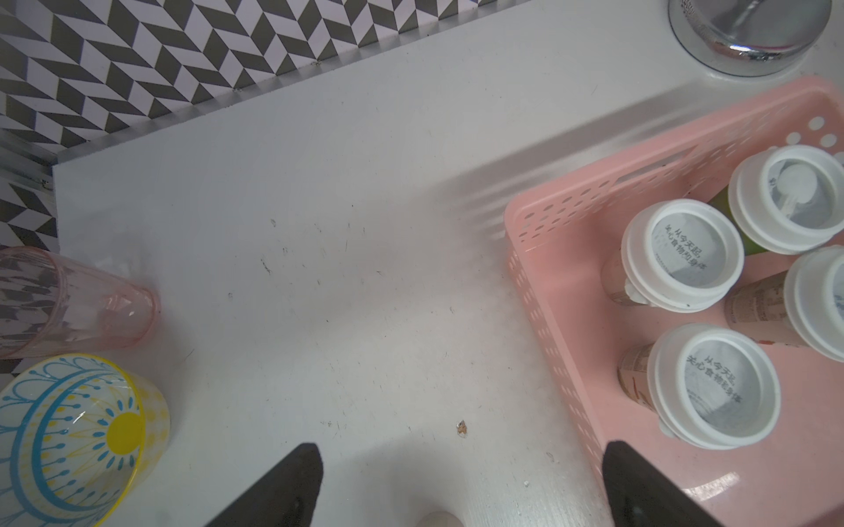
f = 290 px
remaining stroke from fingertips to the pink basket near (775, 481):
8 cm.
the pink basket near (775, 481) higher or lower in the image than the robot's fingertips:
Lower.
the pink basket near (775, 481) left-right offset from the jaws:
26 cm right.
